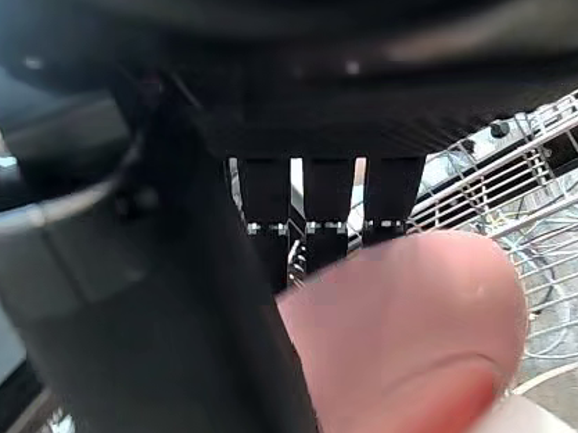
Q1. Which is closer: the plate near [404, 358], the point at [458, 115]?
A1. The point at [458, 115]

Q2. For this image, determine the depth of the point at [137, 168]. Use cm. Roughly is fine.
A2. About 5cm

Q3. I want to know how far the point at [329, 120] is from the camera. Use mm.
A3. About 68mm

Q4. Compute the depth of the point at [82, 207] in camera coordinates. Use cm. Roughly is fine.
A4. About 5cm

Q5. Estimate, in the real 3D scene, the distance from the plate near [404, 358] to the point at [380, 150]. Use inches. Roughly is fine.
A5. About 2in

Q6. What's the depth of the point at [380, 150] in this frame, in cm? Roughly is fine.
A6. About 8cm

